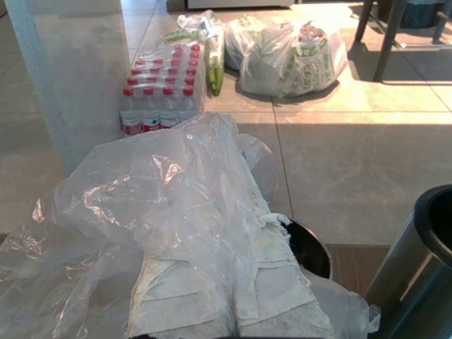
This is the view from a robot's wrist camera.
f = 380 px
Not the length, the width: how wide is the trash bag seen at (293,65) (cm)?

27 centimetres

how long is the trash bag seen at (293,65) actually, not in the image
In cm, please.

38 centimetres

